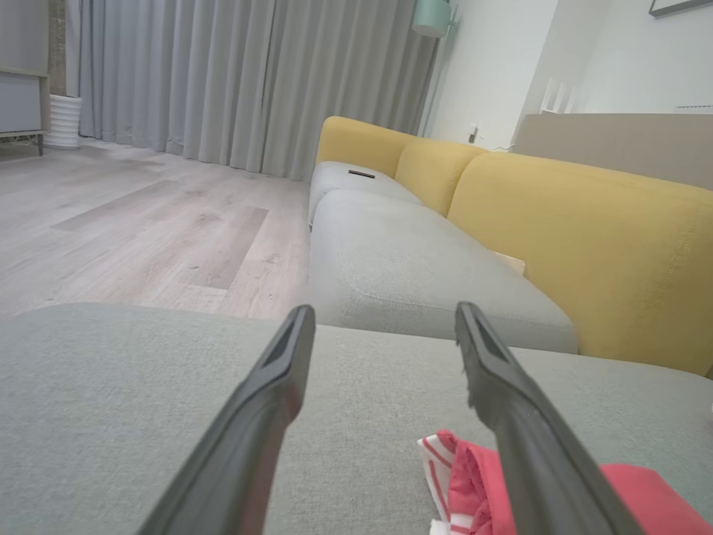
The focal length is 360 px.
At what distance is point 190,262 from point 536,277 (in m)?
1.214

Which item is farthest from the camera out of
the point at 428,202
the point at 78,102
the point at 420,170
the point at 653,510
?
the point at 78,102

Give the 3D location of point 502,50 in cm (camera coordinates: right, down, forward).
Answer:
(87.0, -129.9, 213.4)

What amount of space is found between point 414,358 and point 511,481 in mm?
363

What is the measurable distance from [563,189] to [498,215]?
300 millimetres

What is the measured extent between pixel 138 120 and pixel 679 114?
3.880m

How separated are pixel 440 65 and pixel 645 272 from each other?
10.485 ft

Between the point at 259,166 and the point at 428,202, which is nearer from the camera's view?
the point at 428,202

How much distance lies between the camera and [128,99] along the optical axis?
10.944 feet

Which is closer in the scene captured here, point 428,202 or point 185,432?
point 185,432

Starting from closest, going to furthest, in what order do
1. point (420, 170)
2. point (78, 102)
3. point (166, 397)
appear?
point (166, 397) → point (420, 170) → point (78, 102)

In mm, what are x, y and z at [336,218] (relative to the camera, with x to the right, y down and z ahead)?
(-63, -153, 1165)

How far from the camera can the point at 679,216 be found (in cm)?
65.6

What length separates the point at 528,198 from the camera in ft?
3.702

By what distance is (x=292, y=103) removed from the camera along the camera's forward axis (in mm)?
3497

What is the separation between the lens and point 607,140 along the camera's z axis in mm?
1235

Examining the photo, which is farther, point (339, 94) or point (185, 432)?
point (339, 94)

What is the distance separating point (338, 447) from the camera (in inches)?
10.75

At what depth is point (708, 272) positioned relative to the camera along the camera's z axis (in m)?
0.648

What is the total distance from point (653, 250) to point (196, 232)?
1.711m

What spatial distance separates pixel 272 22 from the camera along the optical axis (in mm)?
3254

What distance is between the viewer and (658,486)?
8.77 inches

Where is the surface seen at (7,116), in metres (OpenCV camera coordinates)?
(-1.924, -0.834, 2.063)
